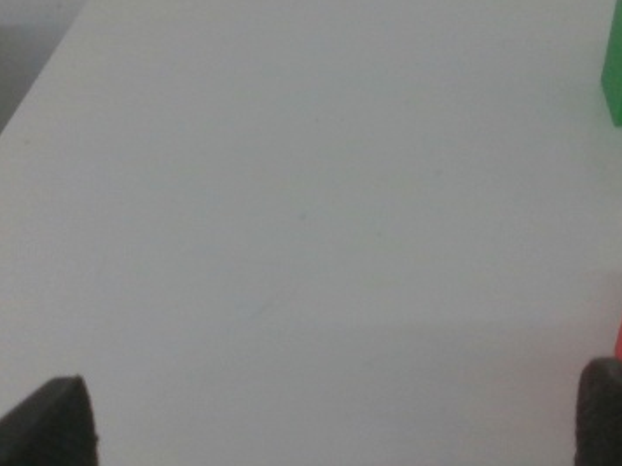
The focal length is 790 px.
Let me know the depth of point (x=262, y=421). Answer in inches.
11.0 inches
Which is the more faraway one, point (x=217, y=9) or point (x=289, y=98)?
Point (x=217, y=9)
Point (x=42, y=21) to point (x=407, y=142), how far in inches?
14.4 inches
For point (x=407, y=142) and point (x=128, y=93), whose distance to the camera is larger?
Point (x=128, y=93)
